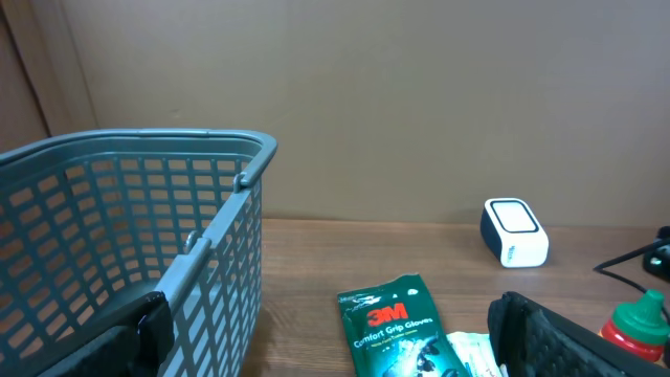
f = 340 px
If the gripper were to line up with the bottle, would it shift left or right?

right

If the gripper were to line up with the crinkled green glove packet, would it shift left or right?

right

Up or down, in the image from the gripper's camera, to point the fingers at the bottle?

down

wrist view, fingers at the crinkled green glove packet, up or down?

down

